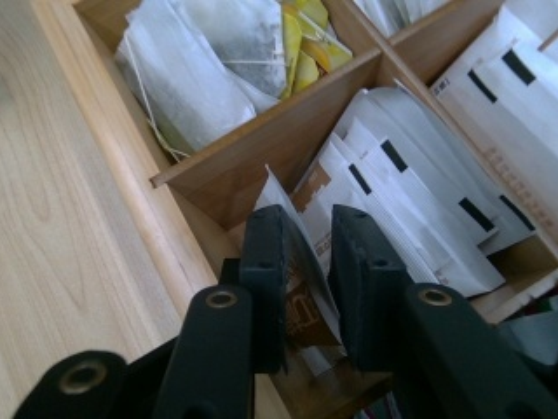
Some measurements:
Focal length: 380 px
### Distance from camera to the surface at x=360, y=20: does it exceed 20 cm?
Nope

